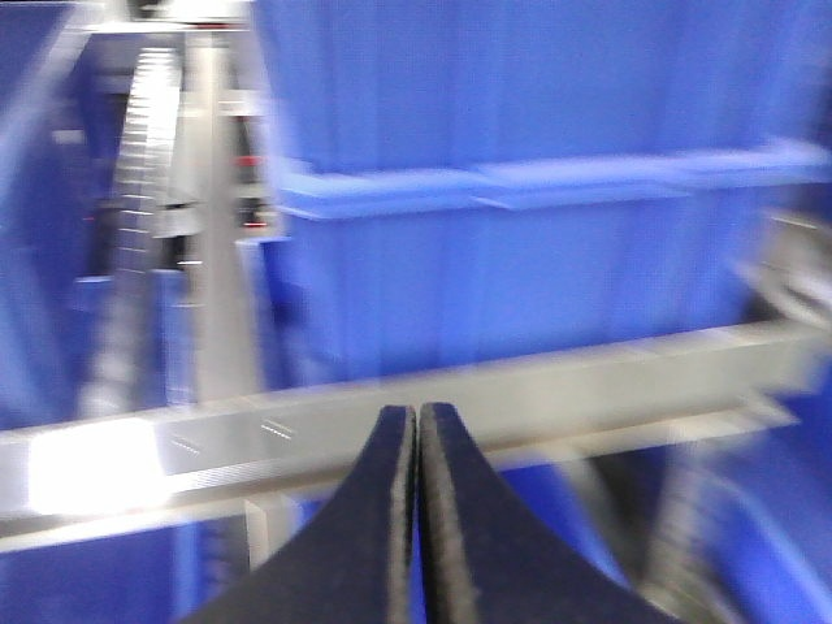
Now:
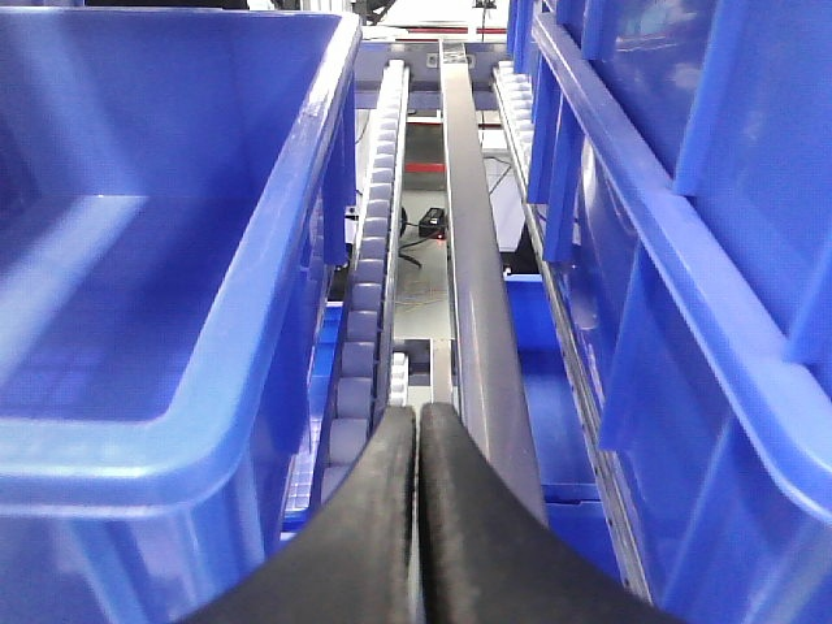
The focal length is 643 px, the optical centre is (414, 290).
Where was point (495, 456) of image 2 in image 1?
[246, 308]
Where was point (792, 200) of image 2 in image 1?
[336, 100]
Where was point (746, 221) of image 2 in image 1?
[334, 119]
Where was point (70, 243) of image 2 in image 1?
out of view
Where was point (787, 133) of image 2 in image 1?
[332, 65]
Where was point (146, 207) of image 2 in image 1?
out of view
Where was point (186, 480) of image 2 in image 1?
out of view
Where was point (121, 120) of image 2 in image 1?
out of view
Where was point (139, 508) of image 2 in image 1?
out of view
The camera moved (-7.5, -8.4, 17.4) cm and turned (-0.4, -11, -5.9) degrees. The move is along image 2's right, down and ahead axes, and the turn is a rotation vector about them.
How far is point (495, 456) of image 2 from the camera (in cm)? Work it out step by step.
Same point in image 1: (246, 308)
Lens distortion: small
Corrected for the turn = (246, 308) rotated by (0.4, 11, 5.9) degrees = (372, 292)
Parallax in y = 292 − 456 = -164 px
Pixels from centre = 292 − 290 = 2 px
Depth = (focal length × move down − pixels from centre × move ahead) ÷ parallax = (643 × (-8.4) − 2 × 17.4) ÷ (-164) = (-5401.2 − 34.8) ÷ (-164) = -5436 ÷ (-164) = 33.1 cm
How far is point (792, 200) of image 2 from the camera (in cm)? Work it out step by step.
Same point in image 1: (336, 100)
Lens distortion: small
Corrected for the turn = (336, 100) rotated by (0.4, 11, 5.9) degrees = (480, 95)
Parallax in x = 480 − 792 = -312 px
Pixels from centre = 480 − 414 = 66 px
Depth = (focal length × move right − pixels from centre × move ahead) ÷ parallax = (643 × (-7.5) − 66 × 17.4) ÷ (-312) = (-4822.5 − 1148.4) ÷ (-312) = -5970.9 ÷ (-312) = 19.1 cm
